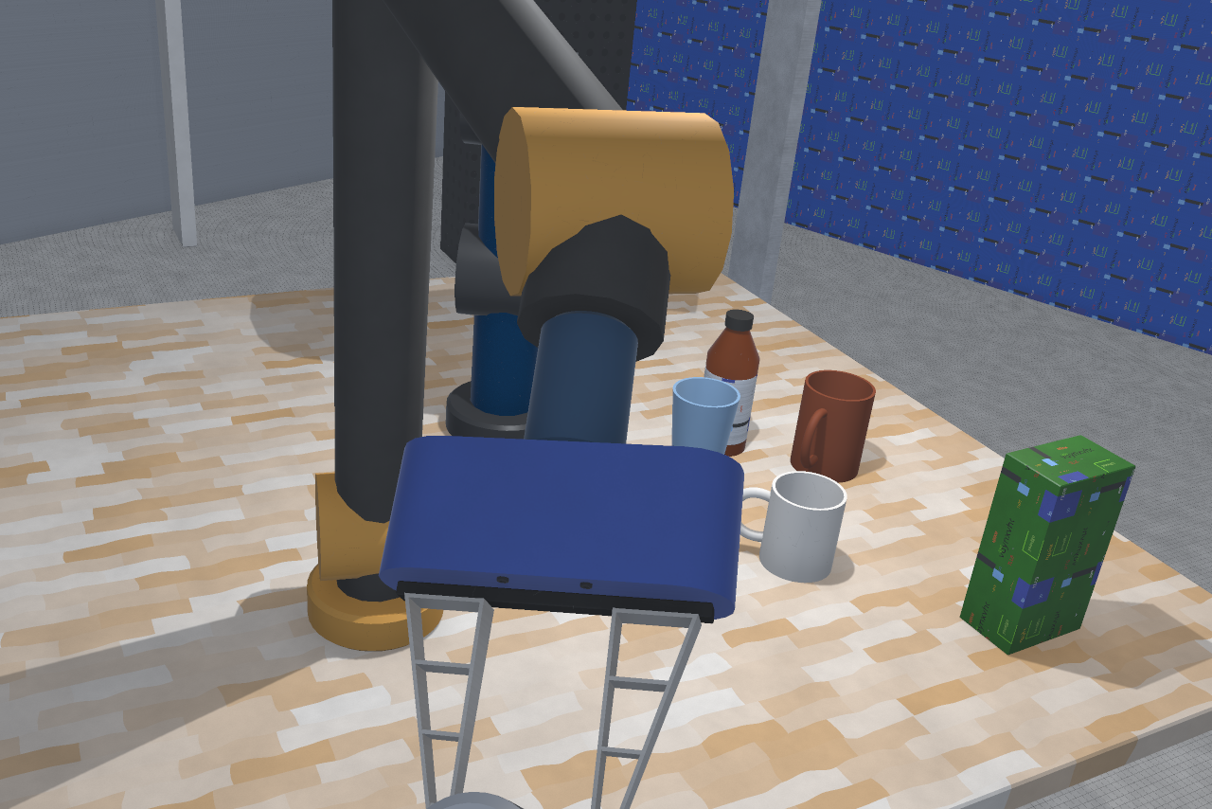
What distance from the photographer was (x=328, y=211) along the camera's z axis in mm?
4603

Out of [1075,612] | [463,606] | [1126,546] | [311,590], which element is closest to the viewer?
[463,606]

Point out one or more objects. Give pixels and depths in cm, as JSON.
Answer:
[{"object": "mug", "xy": [832, 424], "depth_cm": 124.1}, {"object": "box", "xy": [1044, 542], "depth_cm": 97.3}]

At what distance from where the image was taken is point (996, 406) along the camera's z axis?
355.5cm

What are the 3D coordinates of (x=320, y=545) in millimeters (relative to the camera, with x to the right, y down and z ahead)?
(-222, 109, 905)

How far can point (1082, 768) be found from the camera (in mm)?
923

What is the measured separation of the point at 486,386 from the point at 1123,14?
11.646ft

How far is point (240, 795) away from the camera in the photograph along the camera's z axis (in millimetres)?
804

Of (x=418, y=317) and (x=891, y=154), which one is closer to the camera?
(x=418, y=317)

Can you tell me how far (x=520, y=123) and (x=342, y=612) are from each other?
539 millimetres

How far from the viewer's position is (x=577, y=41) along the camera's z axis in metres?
3.949

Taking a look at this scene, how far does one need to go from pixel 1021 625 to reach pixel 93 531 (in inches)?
32.88

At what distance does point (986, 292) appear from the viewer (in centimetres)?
448.0

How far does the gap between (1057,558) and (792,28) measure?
5.569ft

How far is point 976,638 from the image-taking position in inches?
41.13

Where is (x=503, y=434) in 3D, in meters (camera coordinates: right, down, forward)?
(-0.110, 0.032, 1.246)

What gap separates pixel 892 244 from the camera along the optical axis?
4.752 metres

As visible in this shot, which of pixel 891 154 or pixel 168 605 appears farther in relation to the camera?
pixel 891 154
